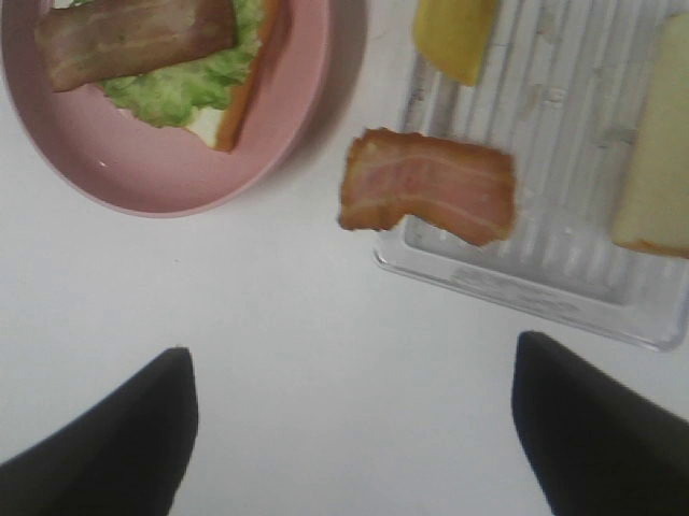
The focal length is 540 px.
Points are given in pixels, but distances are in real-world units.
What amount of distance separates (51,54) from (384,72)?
193mm

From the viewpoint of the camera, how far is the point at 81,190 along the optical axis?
314mm

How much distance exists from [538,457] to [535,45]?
227 millimetres

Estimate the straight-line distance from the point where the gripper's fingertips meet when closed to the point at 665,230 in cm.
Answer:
15.7

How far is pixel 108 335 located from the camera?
0.35 metres

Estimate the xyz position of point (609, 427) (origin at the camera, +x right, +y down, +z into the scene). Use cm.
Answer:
(4.0, 2.8, 8.1)

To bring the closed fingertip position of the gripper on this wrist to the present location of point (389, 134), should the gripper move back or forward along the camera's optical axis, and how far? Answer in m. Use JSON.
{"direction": "forward", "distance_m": 0.104}

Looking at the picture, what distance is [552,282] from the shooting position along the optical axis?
0.28m

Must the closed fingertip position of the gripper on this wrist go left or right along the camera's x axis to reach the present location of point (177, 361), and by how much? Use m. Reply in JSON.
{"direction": "left", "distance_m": 0.034}

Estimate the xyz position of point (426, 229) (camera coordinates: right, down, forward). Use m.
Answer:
(0.045, -0.005, 0.294)

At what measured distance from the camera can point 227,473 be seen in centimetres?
33.4

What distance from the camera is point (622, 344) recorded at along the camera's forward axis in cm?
27.3

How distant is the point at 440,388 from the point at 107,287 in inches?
8.61

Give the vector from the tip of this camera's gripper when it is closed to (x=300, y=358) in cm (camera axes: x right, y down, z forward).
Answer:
(-2.6, 4.0, 19.7)

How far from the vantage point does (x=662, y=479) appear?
0.224ft

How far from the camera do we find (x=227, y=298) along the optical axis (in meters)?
0.33

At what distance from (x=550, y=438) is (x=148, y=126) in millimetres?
295

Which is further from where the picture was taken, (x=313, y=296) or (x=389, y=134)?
(x=313, y=296)

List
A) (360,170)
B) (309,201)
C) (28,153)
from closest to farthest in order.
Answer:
(360,170) → (309,201) → (28,153)

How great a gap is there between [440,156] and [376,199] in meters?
0.06

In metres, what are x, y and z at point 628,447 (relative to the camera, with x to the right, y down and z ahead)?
(0.040, 0.029, 0.076)

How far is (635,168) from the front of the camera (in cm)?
24.8

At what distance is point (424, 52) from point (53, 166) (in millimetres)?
224

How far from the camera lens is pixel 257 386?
325 mm

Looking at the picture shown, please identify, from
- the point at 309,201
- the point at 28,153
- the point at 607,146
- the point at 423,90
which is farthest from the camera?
the point at 28,153

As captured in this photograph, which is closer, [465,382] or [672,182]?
[672,182]

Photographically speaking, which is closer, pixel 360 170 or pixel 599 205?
pixel 360 170
